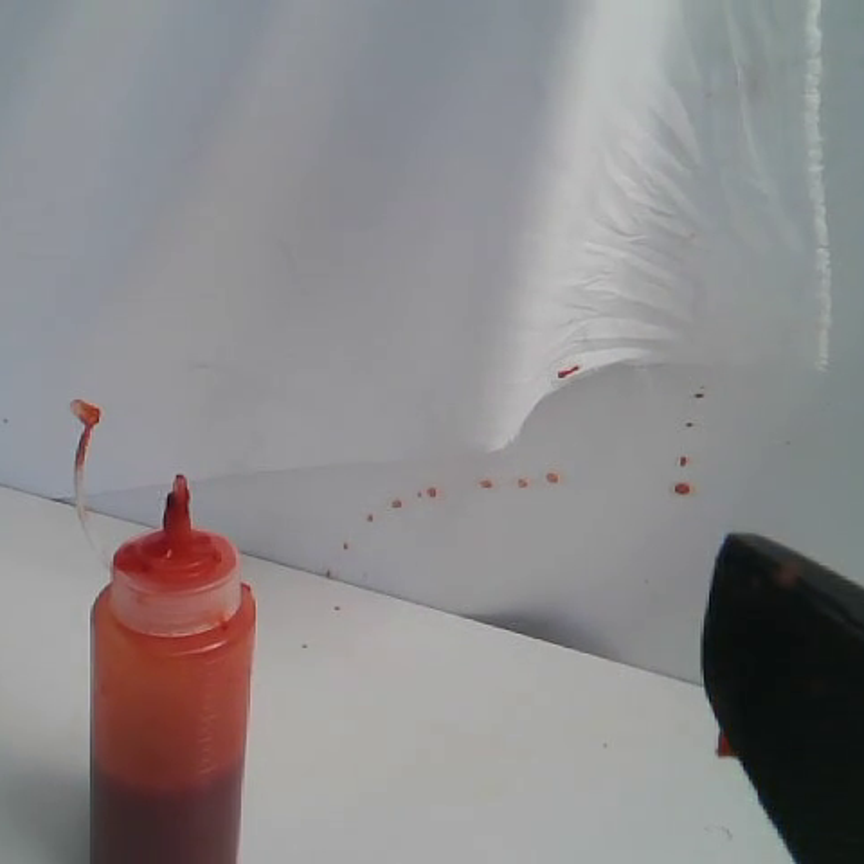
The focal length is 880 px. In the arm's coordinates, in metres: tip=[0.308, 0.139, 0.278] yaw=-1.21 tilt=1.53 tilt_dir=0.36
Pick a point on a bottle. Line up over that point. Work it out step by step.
Bottle: pixel (171, 704)
Spot straight below the gripper: below the image
Error right in the image ~ -0.043 m
Error up in the image ~ 0.189 m
Image right, in the arm's axes = (cos(yaw), sin(yaw)) = (cos(-1.21), sin(-1.21)) = (0.353, -0.936)
Image up, in the arm's axes = (-sin(yaw), cos(yaw)) = (0.936, 0.353)
Move = error right * image right + error up * image up = -0.043 * (0.353, -0.936) + 0.189 * (0.936, 0.353) = (0.162, 0.107) m
New position = tip + move = (0.308, 0.139) + (0.162, 0.107) = (0.470, 0.246) m
Distance to move = sqrt(0.162**2 + 0.107**2) = 0.194 m
Lined up already (within 0.02 m)? 0.194 >= 0.02, so no
